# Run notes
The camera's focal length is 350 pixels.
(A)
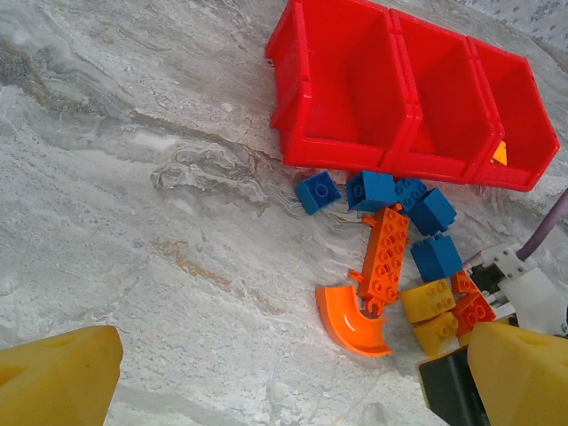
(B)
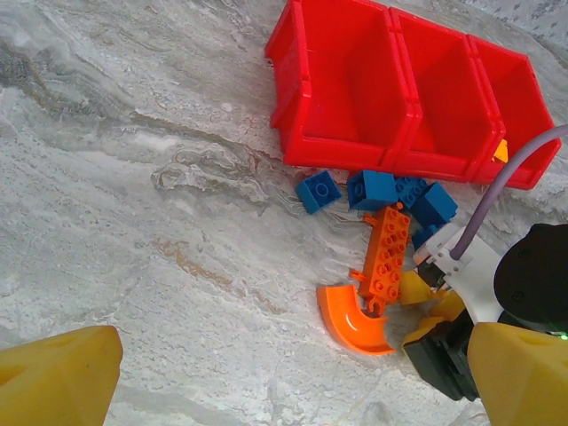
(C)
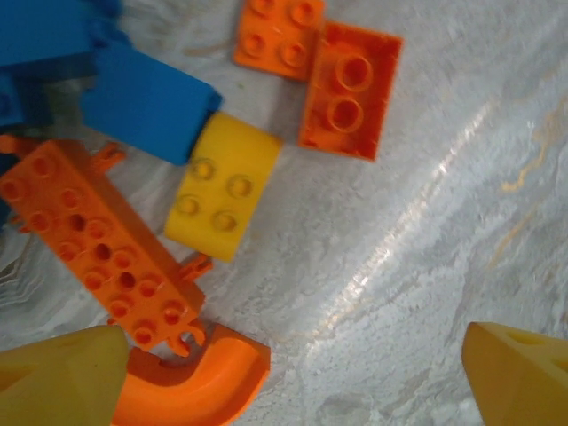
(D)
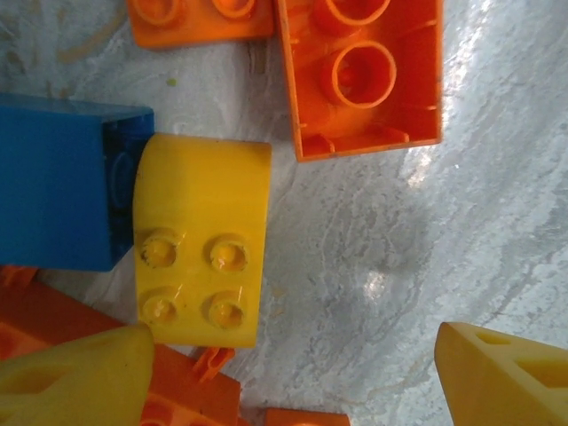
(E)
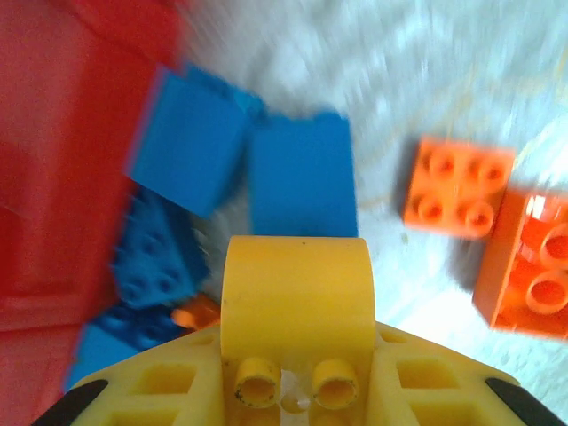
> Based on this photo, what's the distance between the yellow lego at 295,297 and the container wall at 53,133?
8.9 cm
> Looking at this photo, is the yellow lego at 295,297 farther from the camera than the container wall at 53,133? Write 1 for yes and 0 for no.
0
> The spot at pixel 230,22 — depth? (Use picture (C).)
14.8 cm
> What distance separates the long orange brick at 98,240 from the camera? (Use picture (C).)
14.3 cm
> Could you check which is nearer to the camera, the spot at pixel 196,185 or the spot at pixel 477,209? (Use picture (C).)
the spot at pixel 196,185
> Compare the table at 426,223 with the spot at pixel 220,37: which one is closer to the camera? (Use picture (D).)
the spot at pixel 220,37
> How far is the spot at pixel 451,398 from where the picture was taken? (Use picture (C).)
19.0 cm
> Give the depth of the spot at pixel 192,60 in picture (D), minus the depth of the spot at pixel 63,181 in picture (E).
-2.2 cm
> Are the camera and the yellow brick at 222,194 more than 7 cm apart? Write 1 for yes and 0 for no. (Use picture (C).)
1
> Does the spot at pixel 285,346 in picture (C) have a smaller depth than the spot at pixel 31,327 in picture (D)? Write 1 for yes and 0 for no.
0
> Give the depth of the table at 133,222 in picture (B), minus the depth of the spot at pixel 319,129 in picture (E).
17.2 cm
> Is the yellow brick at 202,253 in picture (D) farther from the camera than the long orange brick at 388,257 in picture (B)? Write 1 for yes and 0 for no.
0
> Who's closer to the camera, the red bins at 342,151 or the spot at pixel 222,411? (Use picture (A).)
the spot at pixel 222,411
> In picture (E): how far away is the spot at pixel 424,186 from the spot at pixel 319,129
4.6 cm
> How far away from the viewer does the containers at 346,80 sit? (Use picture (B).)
41.8 cm
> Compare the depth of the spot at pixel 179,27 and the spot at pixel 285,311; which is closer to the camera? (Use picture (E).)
the spot at pixel 285,311
